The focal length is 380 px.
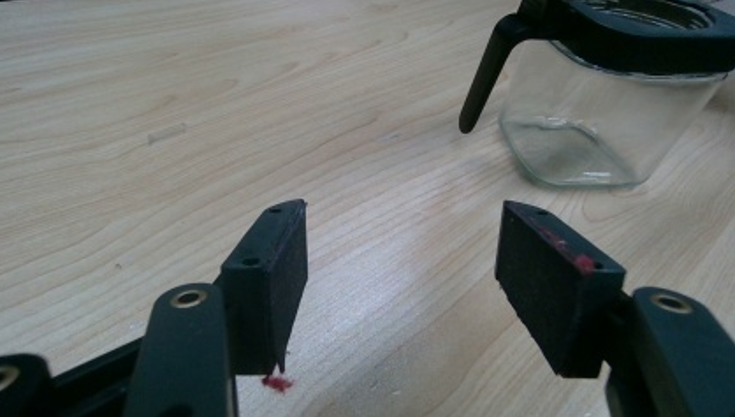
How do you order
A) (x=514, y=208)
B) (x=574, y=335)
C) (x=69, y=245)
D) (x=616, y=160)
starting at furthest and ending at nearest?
(x=616, y=160) → (x=69, y=245) → (x=514, y=208) → (x=574, y=335)

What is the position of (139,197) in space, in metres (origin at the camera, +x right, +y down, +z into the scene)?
(-0.107, -0.005, 0.179)

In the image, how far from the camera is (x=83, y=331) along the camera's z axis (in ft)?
0.43

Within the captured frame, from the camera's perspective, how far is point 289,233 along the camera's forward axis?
0.09m

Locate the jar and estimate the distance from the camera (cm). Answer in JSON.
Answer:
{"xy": [600, 109], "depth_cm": 17.3}

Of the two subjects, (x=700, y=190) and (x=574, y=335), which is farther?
(x=700, y=190)

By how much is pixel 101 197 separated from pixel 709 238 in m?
0.29

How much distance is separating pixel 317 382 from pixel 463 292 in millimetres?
66

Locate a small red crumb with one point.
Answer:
(276, 382)

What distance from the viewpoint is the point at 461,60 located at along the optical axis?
312 mm

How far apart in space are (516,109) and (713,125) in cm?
16.6

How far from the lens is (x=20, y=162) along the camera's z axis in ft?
0.62

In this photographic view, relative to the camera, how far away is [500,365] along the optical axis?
13.4cm

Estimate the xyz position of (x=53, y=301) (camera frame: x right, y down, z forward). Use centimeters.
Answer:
(-11.6, 3.4, 13.9)

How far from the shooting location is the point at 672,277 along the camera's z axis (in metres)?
0.17

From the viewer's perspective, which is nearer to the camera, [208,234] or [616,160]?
[208,234]

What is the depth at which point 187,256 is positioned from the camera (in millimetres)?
158

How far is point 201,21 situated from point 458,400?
0.36 metres

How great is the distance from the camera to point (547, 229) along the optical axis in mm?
83
